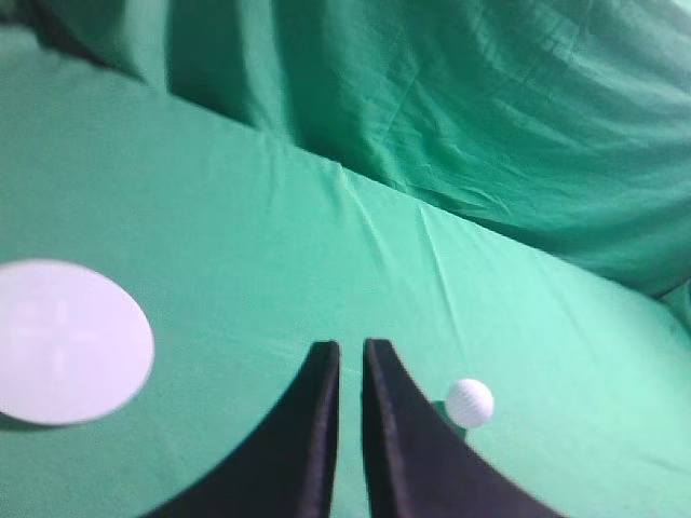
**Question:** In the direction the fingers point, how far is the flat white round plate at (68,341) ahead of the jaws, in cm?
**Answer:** Looking down the gripper's axis, the fingertips are behind the flat white round plate at (68,341) by 18.7 cm.

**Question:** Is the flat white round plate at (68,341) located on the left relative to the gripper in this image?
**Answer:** Yep

